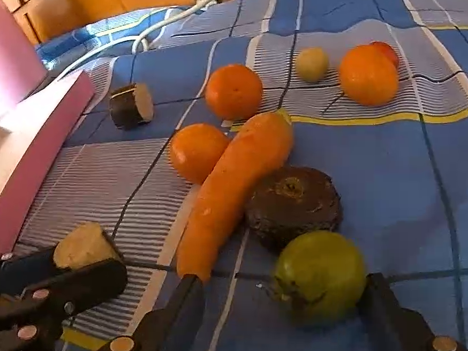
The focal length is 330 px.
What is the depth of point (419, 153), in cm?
16.6
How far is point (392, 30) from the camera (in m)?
0.273
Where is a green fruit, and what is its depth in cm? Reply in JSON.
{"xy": [321, 282], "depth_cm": 10.1}
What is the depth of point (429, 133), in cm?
17.5
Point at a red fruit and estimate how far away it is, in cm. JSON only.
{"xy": [386, 51], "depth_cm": 20.1}
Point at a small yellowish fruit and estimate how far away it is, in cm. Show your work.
Location: (311, 65)
Edges: (295, 65), (329, 65)
Size in the image = 329 − 295 = 34 px
Actual size ≈ 2.5 cm
Distance = focal length × actual size ÷ size in the image = 330 × 2.5 ÷ 34 = 24.3 cm
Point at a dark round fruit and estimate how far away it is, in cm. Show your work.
Location: (294, 207)
Edges: (246, 223), (335, 188)
Size in the image = √((335 − 246)² + (223 − 188)²) = 96 px
Actual size ≈ 4.0 cm
Distance = focal length × actual size ÷ size in the image = 330 × 4.0 ÷ 96 = 13.8 cm
